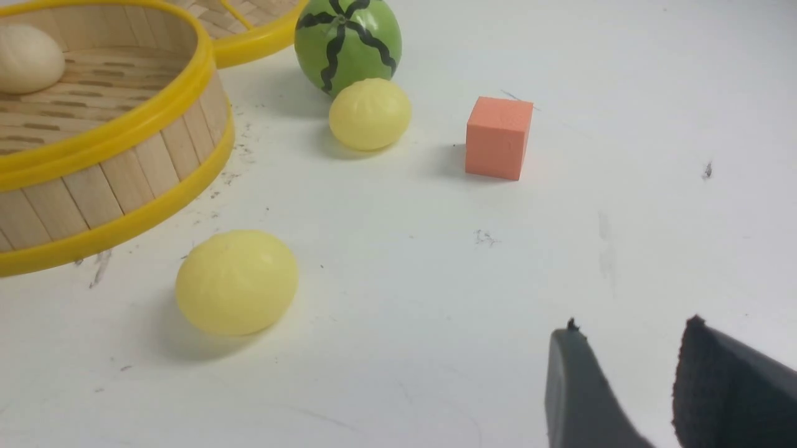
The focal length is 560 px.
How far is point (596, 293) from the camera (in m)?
0.278
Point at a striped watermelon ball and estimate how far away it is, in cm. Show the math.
Location: (347, 45)
Edge pixels: (294, 48), (401, 48)
Size in the image = 401 - 294 = 107 px
Physical size ≈ 7.2 cm
Distance = focal length * physical size / size in the image = 560 * 7.2 / 107 = 37.7 cm
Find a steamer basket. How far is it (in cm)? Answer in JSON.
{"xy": [117, 137], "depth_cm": 28.7}
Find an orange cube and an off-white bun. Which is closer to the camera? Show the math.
Orange cube: pixel (499, 122), depth ≈ 32.4 cm
Off-white bun: pixel (32, 56), depth ≈ 37.7 cm
Depths: 32.4 < 37.7
Closer: orange cube
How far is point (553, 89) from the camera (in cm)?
41.8
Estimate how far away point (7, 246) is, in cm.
29.5
